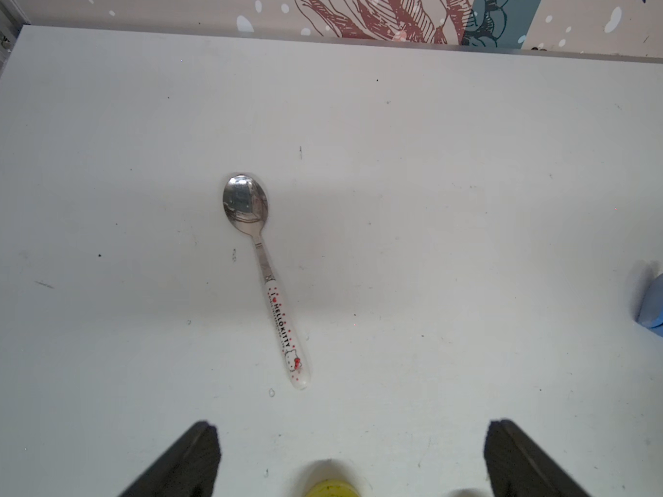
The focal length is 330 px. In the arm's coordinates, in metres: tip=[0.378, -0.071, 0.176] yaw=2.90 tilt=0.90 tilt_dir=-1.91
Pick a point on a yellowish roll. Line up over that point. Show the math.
Yellowish roll: pixel (332, 492)
Going straight down, the gripper lands at: (328, 417)
Offset right in the image ≈ 0.003 m
Offset up in the image ≈ -0.041 m
Image right, in the arm's axes = (cos(yaw), sin(yaw)) = (cos(2.90), sin(2.90)) = (-0.971, 0.239)
Image up, in the arm's axes = (-sin(yaw), cos(yaw)) = (-0.239, -0.971)
Move = offset right × image right + offset up × image up = 0.003 × (-0.971, 0.239) + (-0.041) × (-0.239, -0.971) = (0.007, 0.041) m
Goal = tip + move = (0.378, -0.071) + (0.007, 0.041) = (0.385, -0.030) m
Distance to move = √(0.007² + 0.041²) = 0.042 m
Lined up before moving (within 0.02 m)? 0.042 ≥ 0.02, so no
